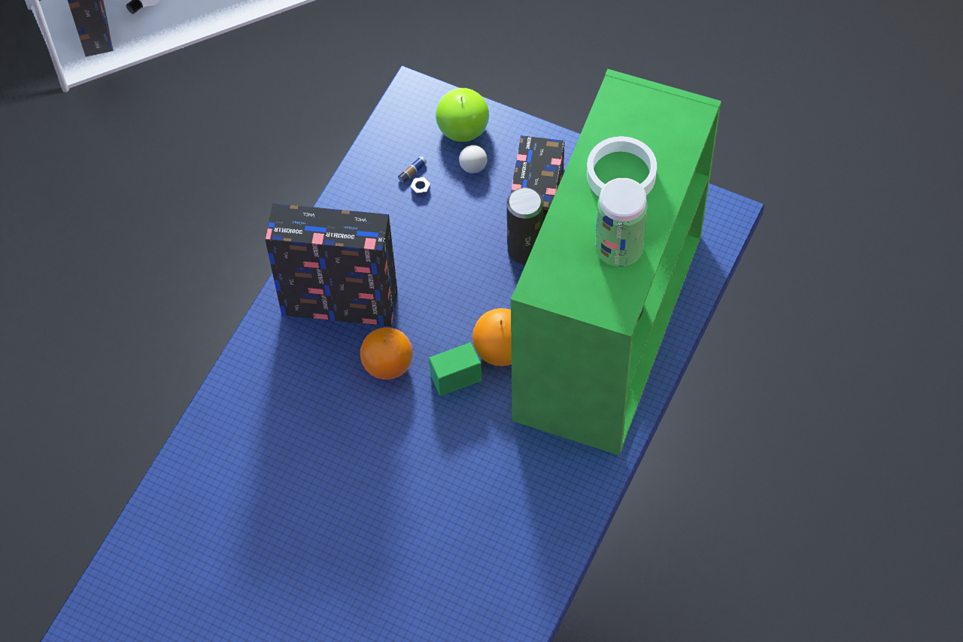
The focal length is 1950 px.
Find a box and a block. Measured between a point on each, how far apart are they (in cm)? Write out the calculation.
Box: at (332, 264), depth: about 272.6 cm
Block: at (455, 369), depth: about 276.1 cm
Difference in the image plane: about 22.6 cm
Depth difference = 276.1 - 272.6 = 3.5 cm
Straight-line distance = sqrt(difference in the image plane^2 + depth difference^2) = sqrt(22.6^2 + 3.5^2) = 22.9 cm
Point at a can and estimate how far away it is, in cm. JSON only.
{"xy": [523, 222], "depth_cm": 280.7}
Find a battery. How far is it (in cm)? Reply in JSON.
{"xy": [411, 169], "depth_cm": 298.3}
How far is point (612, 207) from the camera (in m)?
2.404
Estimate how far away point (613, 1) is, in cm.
410.8
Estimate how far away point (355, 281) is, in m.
2.760
